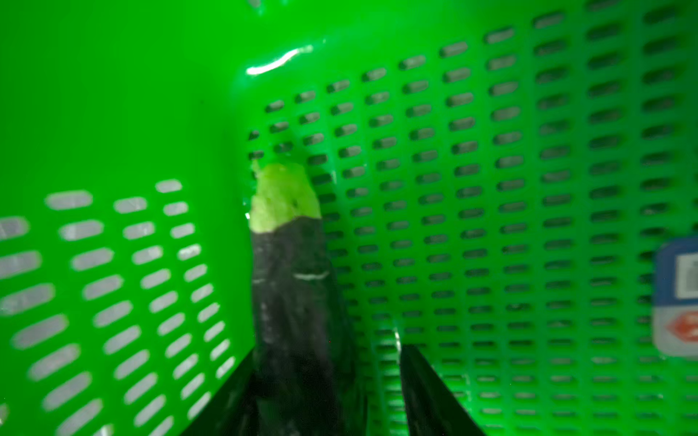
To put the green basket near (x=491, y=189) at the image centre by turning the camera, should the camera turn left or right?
Right
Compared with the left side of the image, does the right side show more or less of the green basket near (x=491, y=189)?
More
